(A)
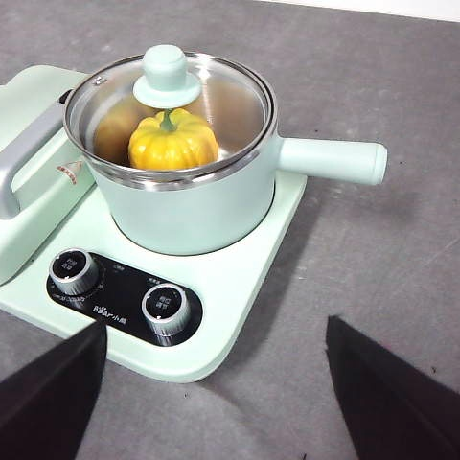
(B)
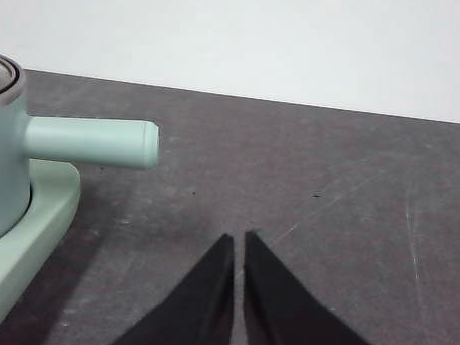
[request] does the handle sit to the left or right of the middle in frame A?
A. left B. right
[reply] B. right
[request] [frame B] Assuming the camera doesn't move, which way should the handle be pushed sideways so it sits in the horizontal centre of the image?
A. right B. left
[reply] A. right
